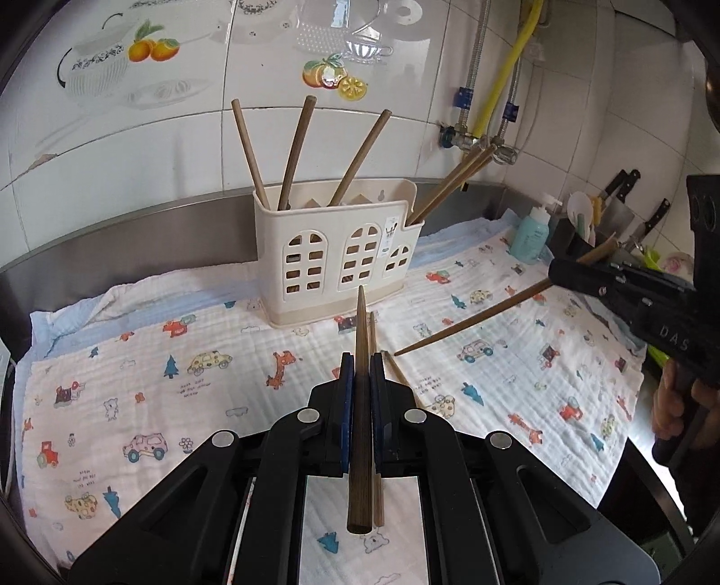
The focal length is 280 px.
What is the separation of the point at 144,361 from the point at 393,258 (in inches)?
12.33

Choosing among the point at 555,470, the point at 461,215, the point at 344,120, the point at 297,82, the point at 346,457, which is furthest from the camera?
the point at 461,215

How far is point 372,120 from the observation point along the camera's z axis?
361 mm

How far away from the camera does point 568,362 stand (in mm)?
314

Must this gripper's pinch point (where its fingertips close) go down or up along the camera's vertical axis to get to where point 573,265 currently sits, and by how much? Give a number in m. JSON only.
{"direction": "up", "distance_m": 0.050}

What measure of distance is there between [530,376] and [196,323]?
41.1cm

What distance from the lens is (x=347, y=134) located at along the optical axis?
35.7 centimetres

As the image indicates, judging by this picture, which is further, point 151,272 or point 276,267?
point 151,272

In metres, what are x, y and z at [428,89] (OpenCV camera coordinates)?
(0.109, -0.337, 0.364)

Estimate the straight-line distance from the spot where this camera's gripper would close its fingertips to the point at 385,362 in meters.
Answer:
0.163

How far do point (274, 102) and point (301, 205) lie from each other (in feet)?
0.497

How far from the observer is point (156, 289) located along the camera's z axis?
0.278 meters

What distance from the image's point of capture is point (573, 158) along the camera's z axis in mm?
445

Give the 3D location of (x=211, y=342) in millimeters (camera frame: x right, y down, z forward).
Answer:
(-164, 55, 265)

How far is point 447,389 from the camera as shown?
26.6cm

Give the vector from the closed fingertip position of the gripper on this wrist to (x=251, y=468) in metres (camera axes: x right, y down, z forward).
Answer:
(-0.032, 0.017, -0.067)

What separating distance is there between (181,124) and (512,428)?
0.500 meters

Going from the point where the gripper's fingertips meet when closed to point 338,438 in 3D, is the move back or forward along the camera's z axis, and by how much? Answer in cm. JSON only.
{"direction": "back", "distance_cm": 5.8}

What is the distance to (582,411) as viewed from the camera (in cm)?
24.9

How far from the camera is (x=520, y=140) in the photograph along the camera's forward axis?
542 mm

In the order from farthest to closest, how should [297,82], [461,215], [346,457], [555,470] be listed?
[461,215] → [297,82] → [555,470] → [346,457]

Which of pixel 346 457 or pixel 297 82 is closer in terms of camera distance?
pixel 346 457

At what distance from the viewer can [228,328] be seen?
0.285 meters

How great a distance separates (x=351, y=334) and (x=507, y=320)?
234 millimetres

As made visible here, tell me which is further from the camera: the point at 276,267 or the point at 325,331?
the point at 325,331

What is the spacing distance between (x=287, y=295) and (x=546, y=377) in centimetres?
33.5

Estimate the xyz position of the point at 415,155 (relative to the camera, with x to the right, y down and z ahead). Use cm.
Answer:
(9.2, -24.0, 44.3)
